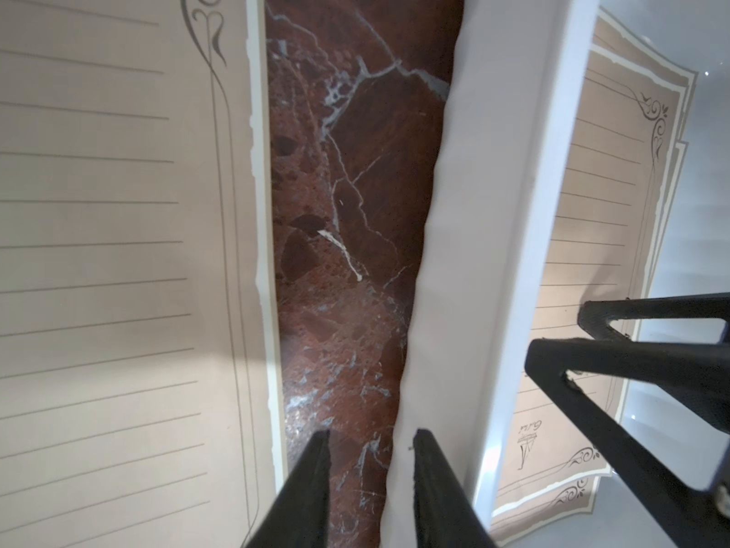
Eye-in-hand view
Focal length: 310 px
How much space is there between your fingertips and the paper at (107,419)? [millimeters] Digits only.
89

